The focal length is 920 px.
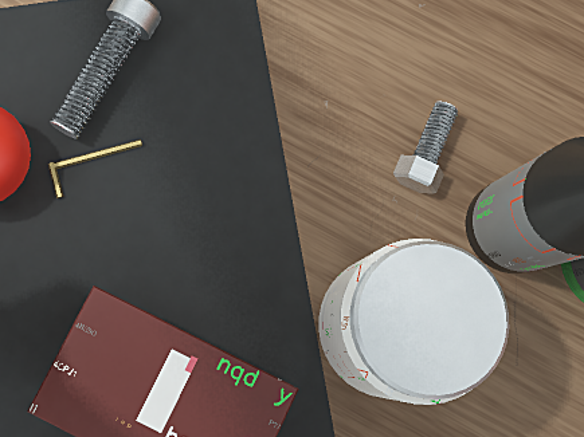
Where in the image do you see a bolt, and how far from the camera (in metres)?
[427, 152], 0.563 metres

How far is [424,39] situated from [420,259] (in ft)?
0.622

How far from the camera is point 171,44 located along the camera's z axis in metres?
0.575

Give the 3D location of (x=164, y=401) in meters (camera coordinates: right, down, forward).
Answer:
(-0.064, 0.092, 0.463)

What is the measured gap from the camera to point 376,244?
571 mm

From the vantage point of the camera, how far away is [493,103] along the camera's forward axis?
0.593 m

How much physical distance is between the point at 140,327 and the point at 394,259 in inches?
5.21

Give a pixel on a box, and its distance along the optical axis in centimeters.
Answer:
[164,400], 46.3 centimeters

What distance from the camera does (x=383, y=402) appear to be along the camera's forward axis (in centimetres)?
55.7

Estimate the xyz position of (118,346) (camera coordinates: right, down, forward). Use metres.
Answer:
(-0.088, 0.065, 0.465)

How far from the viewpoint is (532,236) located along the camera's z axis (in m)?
0.487

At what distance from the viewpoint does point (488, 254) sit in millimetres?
559

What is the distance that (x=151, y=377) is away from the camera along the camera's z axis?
46.4cm

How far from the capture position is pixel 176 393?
46.5 centimetres
